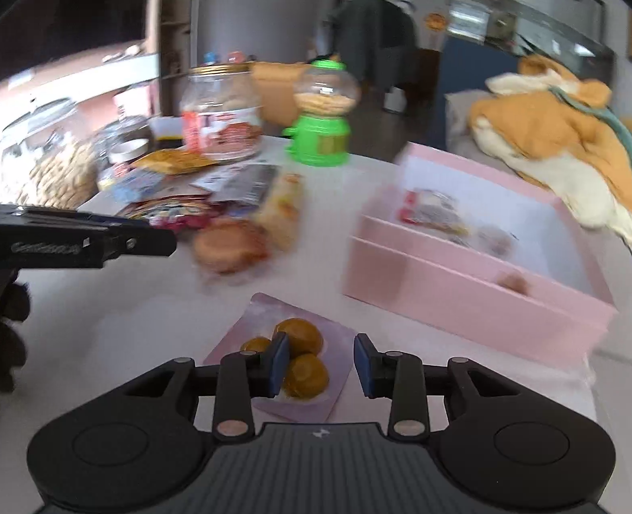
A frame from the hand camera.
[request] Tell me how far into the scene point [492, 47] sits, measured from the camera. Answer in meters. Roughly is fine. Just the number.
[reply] 0.99
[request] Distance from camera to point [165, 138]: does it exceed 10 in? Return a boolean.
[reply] True
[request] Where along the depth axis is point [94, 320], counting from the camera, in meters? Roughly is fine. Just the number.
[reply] 0.17
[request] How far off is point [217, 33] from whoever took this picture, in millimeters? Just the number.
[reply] 2287
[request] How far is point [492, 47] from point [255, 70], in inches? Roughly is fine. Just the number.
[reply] 48
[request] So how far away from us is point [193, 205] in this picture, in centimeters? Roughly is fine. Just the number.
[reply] 26
